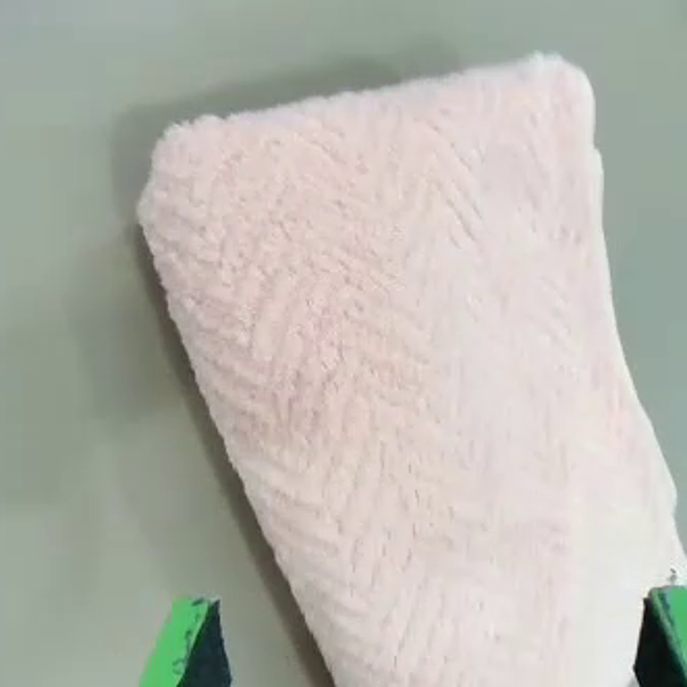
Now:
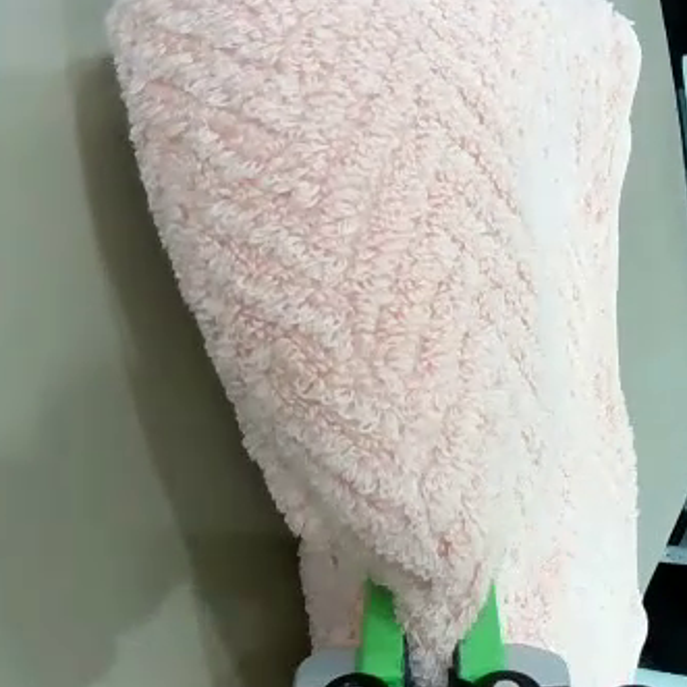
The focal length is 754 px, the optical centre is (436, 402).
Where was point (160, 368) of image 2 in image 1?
hidden
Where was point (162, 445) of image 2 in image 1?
hidden
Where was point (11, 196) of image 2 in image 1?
[134, 322]
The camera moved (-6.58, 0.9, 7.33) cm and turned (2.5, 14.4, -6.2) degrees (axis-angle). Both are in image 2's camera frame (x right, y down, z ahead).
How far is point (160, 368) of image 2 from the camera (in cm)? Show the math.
Same point in image 1: hidden, so can't triangulate
Depth ≈ 15.4 cm
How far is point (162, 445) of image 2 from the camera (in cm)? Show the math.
Same point in image 1: hidden, so can't triangulate
Depth ≈ 15.5 cm
